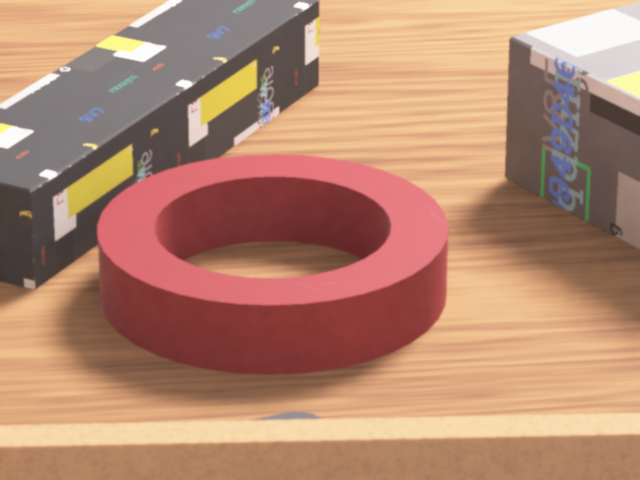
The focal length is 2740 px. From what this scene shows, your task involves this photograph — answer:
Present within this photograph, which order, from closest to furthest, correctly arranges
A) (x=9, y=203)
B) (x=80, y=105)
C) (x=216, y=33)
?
(x=9, y=203) < (x=80, y=105) < (x=216, y=33)

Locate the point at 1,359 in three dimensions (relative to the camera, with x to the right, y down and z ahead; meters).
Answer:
(-0.098, 0.037, 0.846)

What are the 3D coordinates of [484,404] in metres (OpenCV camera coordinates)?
(0.049, 0.049, 0.821)

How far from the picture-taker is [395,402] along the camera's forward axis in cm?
82.2

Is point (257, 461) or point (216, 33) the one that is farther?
point (216, 33)

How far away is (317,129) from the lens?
39.67 inches

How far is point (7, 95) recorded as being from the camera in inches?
40.82

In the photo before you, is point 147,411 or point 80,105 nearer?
point 147,411

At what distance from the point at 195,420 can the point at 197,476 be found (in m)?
0.249

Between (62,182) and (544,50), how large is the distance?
0.565 feet

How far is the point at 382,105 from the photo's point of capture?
1.028 meters

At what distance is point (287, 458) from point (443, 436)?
32 mm

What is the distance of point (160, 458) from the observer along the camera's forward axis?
1.842 feet

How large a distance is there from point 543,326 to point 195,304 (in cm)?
11.4

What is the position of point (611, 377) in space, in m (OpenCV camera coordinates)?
(0.089, 0.042, 0.836)

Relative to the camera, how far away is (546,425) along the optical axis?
0.567 metres

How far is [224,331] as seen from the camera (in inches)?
32.79

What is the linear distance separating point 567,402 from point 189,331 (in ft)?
0.384

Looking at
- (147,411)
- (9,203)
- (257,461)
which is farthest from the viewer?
(9,203)

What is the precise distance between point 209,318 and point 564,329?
115 mm

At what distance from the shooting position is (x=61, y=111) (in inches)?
36.62

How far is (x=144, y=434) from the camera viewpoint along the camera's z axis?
56.3 cm

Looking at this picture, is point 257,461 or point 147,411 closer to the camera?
point 257,461
